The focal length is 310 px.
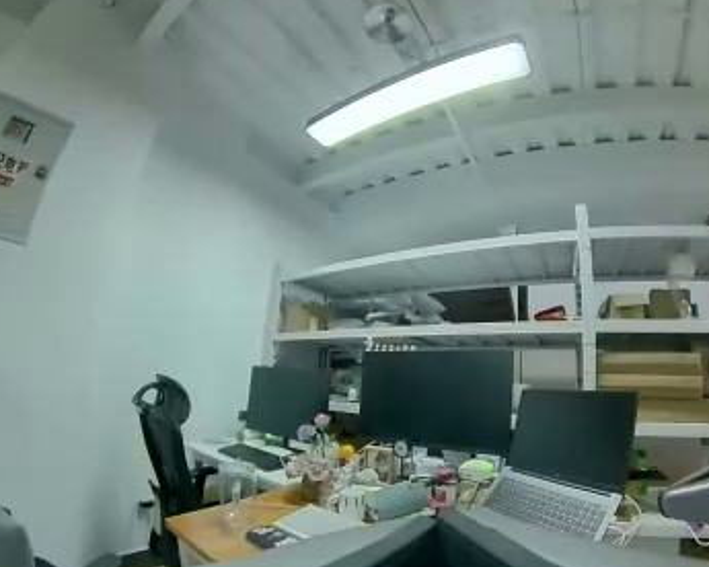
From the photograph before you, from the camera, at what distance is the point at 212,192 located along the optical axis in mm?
2019

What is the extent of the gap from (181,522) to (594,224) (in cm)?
280.3

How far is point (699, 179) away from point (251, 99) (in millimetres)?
2987

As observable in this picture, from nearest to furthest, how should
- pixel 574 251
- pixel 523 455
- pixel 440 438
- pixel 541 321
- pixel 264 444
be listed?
1. pixel 523 455
2. pixel 440 438
3. pixel 541 321
4. pixel 574 251
5. pixel 264 444

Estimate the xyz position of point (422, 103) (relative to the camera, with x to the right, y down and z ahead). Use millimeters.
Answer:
(286, -881, 1446)

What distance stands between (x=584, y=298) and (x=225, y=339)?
199.9cm

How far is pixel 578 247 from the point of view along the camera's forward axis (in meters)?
1.171

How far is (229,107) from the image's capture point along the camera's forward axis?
7.025 feet

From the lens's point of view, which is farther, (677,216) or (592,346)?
(677,216)

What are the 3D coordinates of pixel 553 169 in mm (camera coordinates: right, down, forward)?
(1336, -879, 1915)

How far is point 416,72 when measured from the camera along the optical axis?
1.301 m

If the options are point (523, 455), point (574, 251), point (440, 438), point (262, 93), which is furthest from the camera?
point (262, 93)

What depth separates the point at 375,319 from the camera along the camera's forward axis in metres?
1.871

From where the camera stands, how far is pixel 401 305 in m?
2.669

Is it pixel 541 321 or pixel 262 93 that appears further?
pixel 262 93

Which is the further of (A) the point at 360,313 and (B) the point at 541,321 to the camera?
(A) the point at 360,313

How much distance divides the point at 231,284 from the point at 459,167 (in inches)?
73.71

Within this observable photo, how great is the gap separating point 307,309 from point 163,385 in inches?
45.06

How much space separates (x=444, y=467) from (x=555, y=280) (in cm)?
141.9

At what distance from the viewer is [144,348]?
153.8cm

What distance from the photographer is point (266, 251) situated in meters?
2.346

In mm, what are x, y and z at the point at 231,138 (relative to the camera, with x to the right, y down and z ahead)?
(-864, -1010, 2165)

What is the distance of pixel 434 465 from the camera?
894 mm
